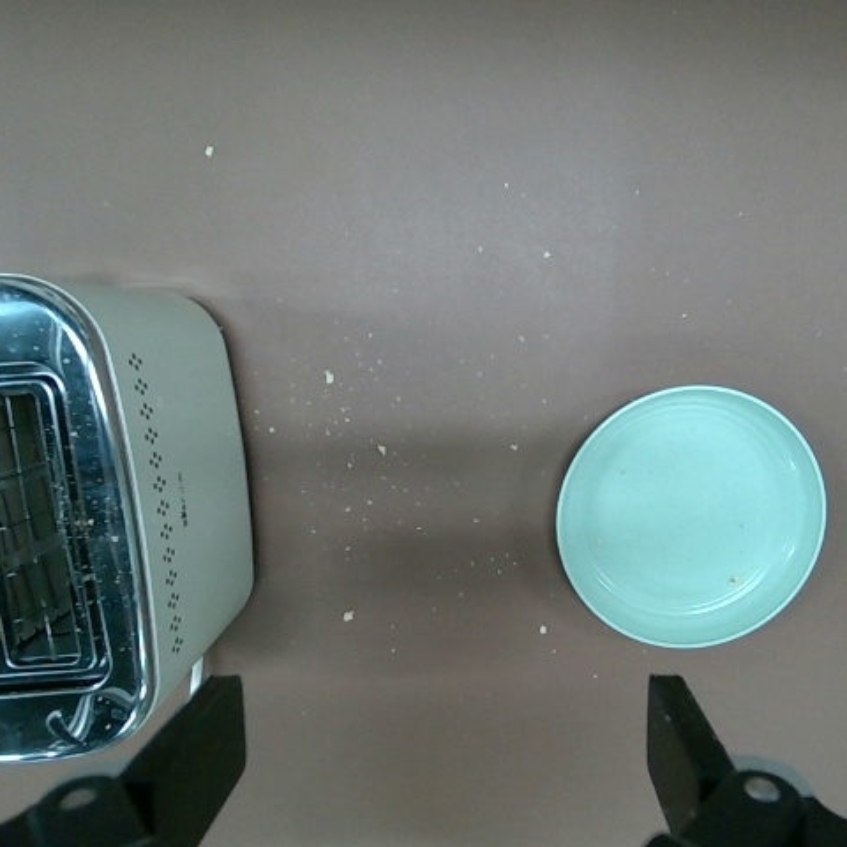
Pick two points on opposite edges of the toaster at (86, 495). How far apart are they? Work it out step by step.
Real span ≈ 24.2 cm
Edge pixels: (86, 283), (86, 752)
Span in the image = 752 - 283 = 469 px
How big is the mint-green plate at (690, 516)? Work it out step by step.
Real span ≈ 19.8 cm
Edge pixels: (558, 517), (824, 517)
Span in the image = 824 - 558 = 266 px
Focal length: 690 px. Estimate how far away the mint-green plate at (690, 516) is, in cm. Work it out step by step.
Distance = focal length * real span / span in the image = 690 * 19.8 / 266 = 51.4 cm
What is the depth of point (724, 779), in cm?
11.1
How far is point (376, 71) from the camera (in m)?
0.470
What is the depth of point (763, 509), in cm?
51.6
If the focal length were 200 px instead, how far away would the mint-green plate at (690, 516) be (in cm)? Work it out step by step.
Distance = focal length * real span / span in the image = 200 * 19.8 / 266 = 14.9 cm
